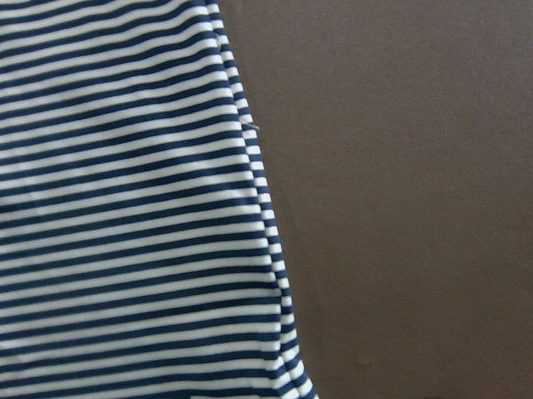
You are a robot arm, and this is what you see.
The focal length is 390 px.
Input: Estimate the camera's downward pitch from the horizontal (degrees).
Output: 85
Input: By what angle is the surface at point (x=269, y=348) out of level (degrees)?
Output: 8
